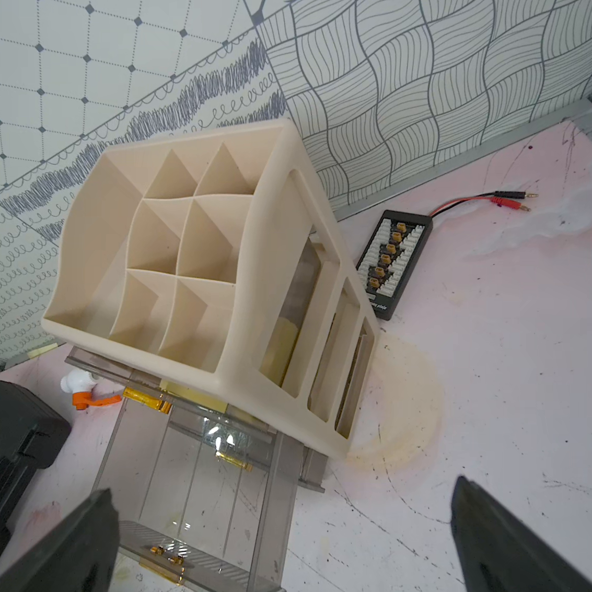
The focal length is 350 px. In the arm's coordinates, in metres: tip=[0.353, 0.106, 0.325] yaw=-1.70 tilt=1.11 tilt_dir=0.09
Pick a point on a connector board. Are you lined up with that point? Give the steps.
Connector board: at (394, 263)
Spot straight below the gripper: (417, 550)
Error right in the picture ≈ 0.035 m (as if seen from straight overhead; perspective puts the point's pixel left of the landing spot)
Error up in the picture ≈ 0.289 m
Picture right, in the arm's axes = (cos(yaw), sin(yaw)) = (cos(-1.70), sin(-1.70)) = (-0.129, -0.992)
Picture up, in the arm's axes = (-sin(yaw), cos(yaw)) = (0.992, -0.129)
Move = error right × picture right + error up × picture up = 0.035 × (-0.129, -0.992) + 0.289 × (0.992, -0.129) = (0.282, -0.072) m
New position = tip + move = (0.353, 0.106) + (0.282, -0.072) = (0.635, 0.034) m
Length of the move = √(0.282² + (-0.072)²) = 0.291 m
Lined up (within 0.02 m)? 0.291 ≥ 0.02, so no
